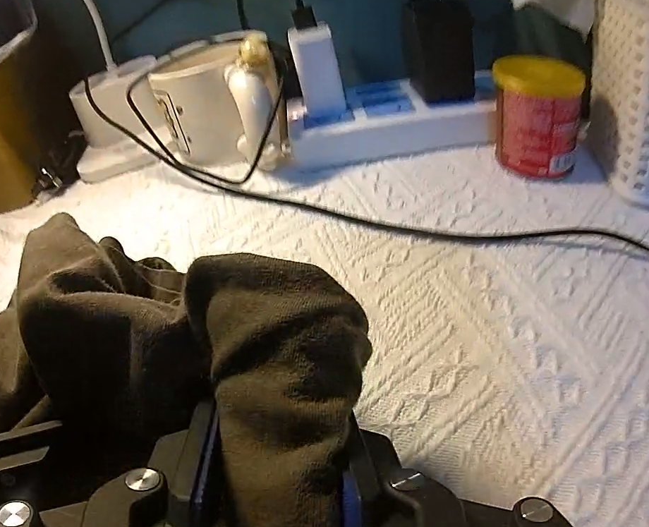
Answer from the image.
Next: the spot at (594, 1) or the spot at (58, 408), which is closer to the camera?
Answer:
the spot at (58, 408)
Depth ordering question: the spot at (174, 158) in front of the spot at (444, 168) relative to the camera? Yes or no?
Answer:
no
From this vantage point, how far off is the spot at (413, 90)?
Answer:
roughly 285 mm
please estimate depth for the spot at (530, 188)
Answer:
roughly 228 mm
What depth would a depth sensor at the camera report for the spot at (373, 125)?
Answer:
roughly 263 mm
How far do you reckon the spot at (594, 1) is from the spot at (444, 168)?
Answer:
roughly 149 mm
